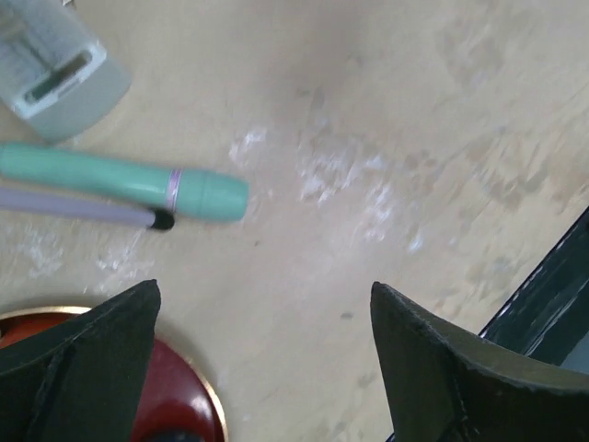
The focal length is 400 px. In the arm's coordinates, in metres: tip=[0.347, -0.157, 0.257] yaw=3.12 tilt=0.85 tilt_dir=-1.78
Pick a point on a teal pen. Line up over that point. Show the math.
Teal pen: at (110, 180)
Spot straight below the gripper: (223, 246)
Offset right in the picture ≈ -0.096 m
Offset up in the picture ≈ 0.059 m
Picture right, in the arm's axes = (cos(yaw), sin(yaw)) = (cos(3.12), sin(3.12)) = (-1.000, 0.022)
Picture up, in the arm's axes = (-sin(yaw), cos(yaw)) = (-0.022, -1.000)
Move = offset right * picture right + offset up * picture up = -0.096 * (-1.000, 0.022) + 0.059 * (-0.022, -1.000) = (0.095, -0.061) m
Goal = tip + move = (0.347, -0.157) + (0.095, -0.061) = (0.442, -0.218) m
Length of the move = sqrt(0.095^2 + (-0.061)^2) = 0.113 m
Lined up before moving (within 0.02 m)? 0.113 >= 0.02, so no
